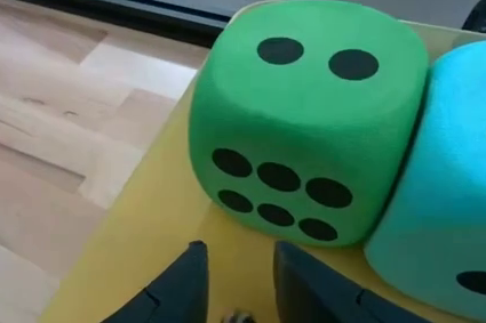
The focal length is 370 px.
- If this photo were rotated 90 degrees counterclockwise, would the green die at (x=308, y=122) be below or above the teal die at (x=478, y=192)?
- below
- If the image is cropped to the columns between its left edge and the green die at (x=308, y=122)'s center, is the teal die at (x=478, y=192)'s center inside the crop?
- no
